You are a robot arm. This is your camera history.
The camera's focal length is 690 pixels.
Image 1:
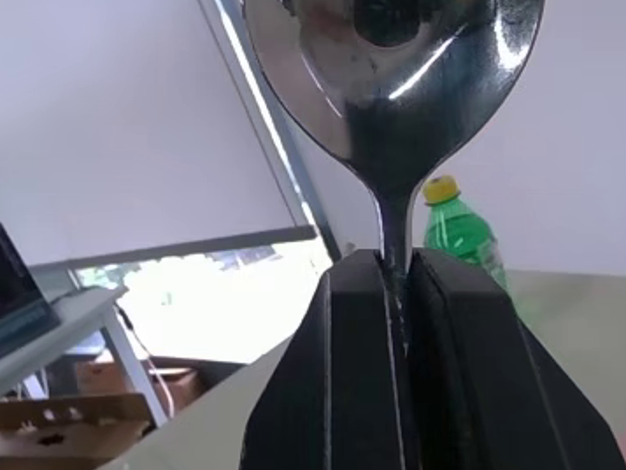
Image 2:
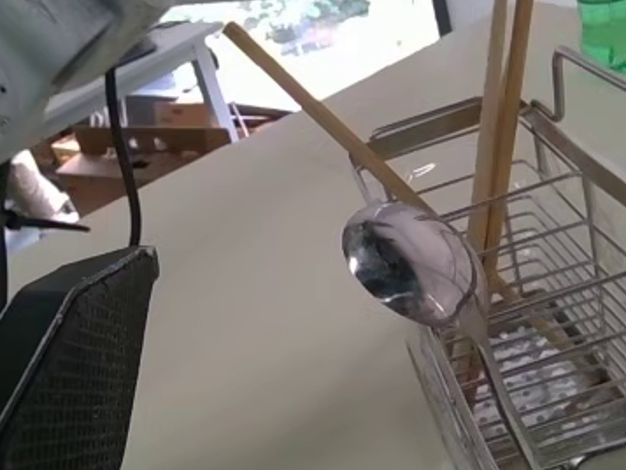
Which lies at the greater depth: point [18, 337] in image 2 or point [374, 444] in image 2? point [374, 444] in image 2
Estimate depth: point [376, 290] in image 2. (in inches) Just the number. 8.5
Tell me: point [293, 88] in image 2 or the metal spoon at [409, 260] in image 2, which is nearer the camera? metal spoon at [409, 260] in image 2
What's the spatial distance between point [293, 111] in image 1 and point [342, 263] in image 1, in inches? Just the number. 1.1
